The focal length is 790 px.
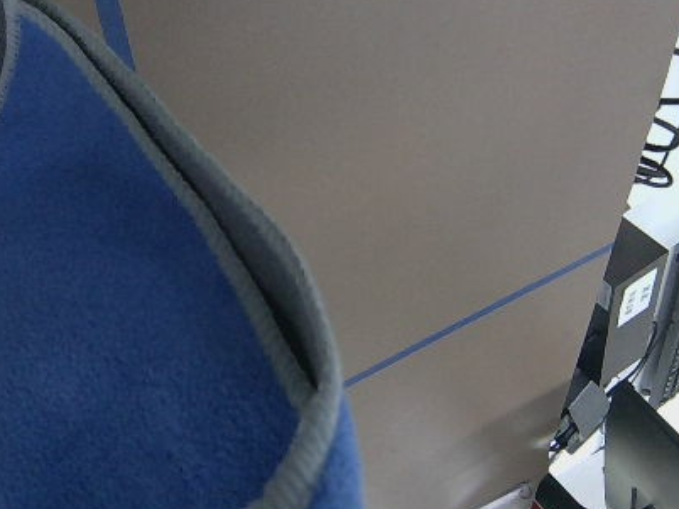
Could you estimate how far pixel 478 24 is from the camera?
457mm

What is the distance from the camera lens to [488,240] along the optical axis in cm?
61.6

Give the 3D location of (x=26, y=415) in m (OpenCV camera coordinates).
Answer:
(-0.084, 0.043, 0.207)

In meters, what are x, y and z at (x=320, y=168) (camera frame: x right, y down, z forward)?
(-0.011, -0.050, 0.459)

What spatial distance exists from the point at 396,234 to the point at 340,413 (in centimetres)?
37.1

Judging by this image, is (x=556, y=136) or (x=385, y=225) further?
(x=556, y=136)

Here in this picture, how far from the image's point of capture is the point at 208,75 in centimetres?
37.3

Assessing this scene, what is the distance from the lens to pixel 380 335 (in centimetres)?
61.8

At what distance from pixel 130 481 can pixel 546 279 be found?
1.881ft

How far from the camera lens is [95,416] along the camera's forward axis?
0.653 ft

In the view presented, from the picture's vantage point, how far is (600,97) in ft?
1.890

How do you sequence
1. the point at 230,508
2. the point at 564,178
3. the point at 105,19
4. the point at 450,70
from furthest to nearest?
the point at 564,178 > the point at 450,70 > the point at 105,19 > the point at 230,508

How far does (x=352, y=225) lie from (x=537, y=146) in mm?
157

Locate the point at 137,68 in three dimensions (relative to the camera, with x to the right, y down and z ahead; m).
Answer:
(-0.092, -0.085, 0.349)

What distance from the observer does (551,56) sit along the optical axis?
51.5cm

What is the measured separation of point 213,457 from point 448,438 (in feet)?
2.164

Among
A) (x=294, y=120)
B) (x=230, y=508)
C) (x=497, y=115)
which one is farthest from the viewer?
(x=497, y=115)

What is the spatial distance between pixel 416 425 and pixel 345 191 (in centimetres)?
34.0

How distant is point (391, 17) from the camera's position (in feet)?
1.366

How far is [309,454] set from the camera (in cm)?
16.5

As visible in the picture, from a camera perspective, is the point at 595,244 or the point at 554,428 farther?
the point at 554,428

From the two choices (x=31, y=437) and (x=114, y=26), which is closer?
(x=31, y=437)

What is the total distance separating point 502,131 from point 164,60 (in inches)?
10.31
